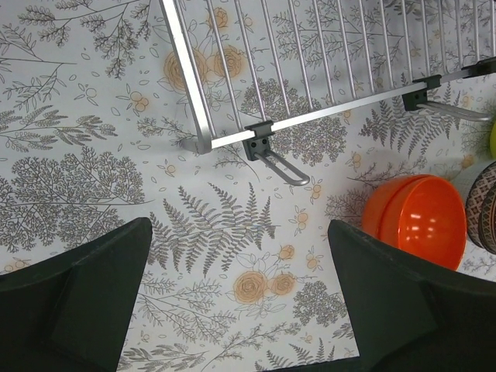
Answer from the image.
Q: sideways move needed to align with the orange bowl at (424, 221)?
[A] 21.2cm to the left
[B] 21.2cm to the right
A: B
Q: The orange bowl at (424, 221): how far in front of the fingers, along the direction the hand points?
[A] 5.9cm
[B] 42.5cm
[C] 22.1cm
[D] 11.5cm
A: D
